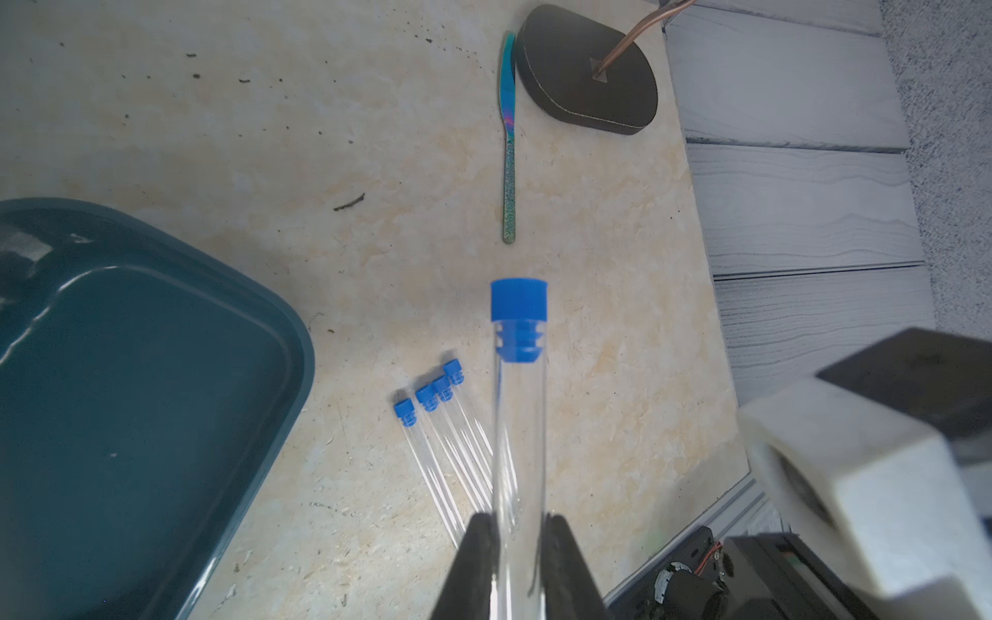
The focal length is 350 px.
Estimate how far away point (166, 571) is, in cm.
22.0
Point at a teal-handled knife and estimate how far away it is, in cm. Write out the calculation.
Location: (509, 160)
Edges: (507, 33), (507, 243)
Size in the image = 243 - 33 = 210 px
Real size ≈ 22.5 cm
Depth = focal length * real size / size in the image = 350 * 22.5 / 210 = 37.5 cm
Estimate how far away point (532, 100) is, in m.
0.405
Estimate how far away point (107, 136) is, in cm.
22.5
